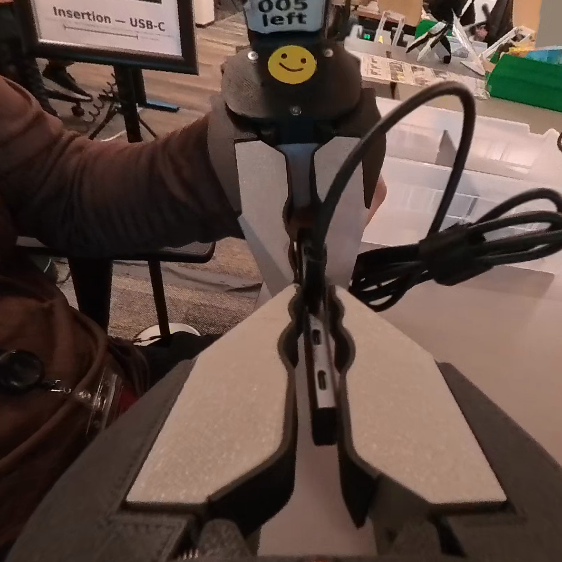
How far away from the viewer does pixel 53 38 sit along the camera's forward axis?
662 mm

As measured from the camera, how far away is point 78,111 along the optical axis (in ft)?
8.920

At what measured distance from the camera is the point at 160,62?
70.2cm

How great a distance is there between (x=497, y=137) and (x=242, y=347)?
575 millimetres

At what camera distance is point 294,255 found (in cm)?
18.9

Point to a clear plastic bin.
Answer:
(479, 164)

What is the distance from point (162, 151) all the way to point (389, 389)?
330 millimetres

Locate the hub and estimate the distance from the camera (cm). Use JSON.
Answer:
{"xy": [321, 362], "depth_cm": 12.4}

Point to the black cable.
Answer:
[469,125]

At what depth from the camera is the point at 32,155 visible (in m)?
0.387

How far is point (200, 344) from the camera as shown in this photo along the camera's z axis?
521mm

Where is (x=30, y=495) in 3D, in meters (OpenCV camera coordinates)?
(-0.177, 0.157, 0.278)

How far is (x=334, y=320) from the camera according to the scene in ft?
0.404

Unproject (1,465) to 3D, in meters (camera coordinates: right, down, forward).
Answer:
(-0.183, 0.126, 0.262)

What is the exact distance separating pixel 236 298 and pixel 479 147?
1.093m

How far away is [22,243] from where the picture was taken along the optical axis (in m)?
0.451
